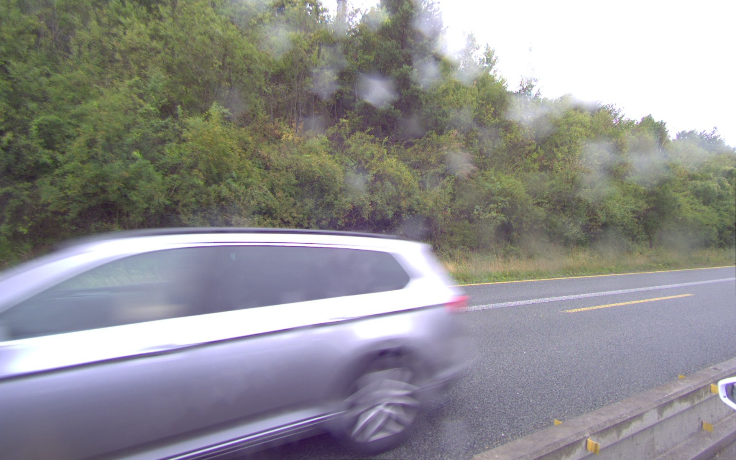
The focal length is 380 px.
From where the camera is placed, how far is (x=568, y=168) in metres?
21.1

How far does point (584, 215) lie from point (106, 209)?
21617mm

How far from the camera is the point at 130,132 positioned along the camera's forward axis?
404 inches

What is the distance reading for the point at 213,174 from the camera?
12211 mm

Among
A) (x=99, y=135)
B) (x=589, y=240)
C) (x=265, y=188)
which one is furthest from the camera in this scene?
(x=589, y=240)

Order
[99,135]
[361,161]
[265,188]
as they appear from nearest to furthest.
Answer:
1. [99,135]
2. [265,188]
3. [361,161]

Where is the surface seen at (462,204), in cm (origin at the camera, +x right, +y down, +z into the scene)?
(428, -124, 1753)

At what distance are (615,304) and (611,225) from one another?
17054 millimetres

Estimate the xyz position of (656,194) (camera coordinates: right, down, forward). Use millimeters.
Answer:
(19276, -2469, 25477)

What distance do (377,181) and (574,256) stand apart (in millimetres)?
10873

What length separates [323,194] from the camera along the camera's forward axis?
1319 centimetres

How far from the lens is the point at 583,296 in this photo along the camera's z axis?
9055 millimetres

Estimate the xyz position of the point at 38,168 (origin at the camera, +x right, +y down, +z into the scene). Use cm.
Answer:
(-967, -179, 1097)

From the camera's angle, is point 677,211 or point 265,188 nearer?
point 265,188

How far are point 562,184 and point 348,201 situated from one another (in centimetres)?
1216

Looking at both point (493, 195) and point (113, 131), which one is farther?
point (493, 195)

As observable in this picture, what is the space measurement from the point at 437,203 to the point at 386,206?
7.10ft

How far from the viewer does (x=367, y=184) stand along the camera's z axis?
1470 centimetres

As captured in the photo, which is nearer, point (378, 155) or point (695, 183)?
point (378, 155)

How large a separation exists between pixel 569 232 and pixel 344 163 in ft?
42.6

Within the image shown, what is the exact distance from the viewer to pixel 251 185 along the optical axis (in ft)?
37.2

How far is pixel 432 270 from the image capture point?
9.51 feet

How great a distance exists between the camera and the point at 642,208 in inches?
1061
